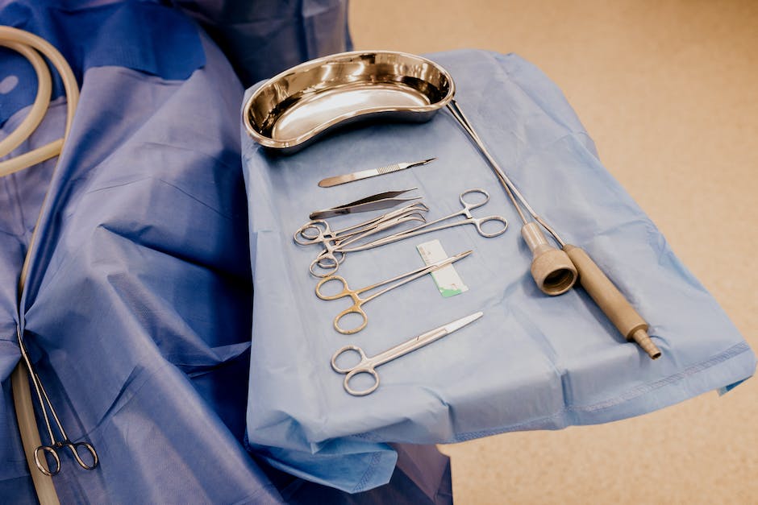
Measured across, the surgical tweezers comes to 15 mm.
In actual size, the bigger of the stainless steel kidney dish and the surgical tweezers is the stainless steel kidney dish.
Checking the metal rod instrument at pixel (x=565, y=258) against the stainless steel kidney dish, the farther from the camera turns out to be the stainless steel kidney dish.
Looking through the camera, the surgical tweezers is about 814 mm away.
